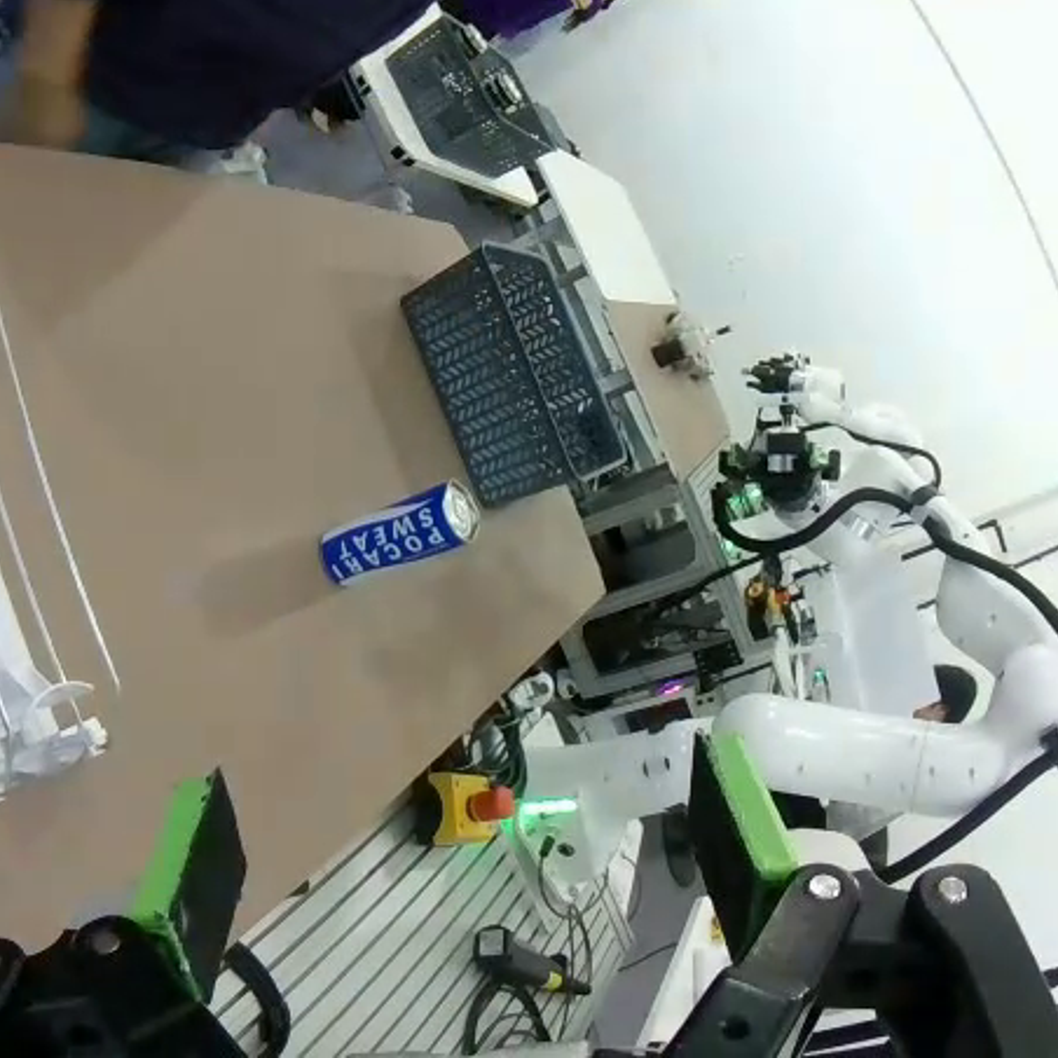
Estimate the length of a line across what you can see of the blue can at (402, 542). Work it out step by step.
Actual span ~ 4.8 cm
Endpoints: (388, 508), (411, 562)
Span in pixels = sqrt((411 - 388)**2 + (562 - 508)**2) = 59 px
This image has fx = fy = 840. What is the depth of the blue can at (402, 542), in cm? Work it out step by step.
Depth = focal length * actual span / span in pixels = 840 * 4.8 / 59 = 68.3 cm
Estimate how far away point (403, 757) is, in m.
0.726
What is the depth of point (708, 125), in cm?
403.5
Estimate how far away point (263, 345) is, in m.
0.743
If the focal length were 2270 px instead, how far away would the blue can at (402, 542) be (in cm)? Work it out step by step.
Depth = focal length * actual span / span in pixels = 2270 * 4.8 / 59 = 184.7 cm
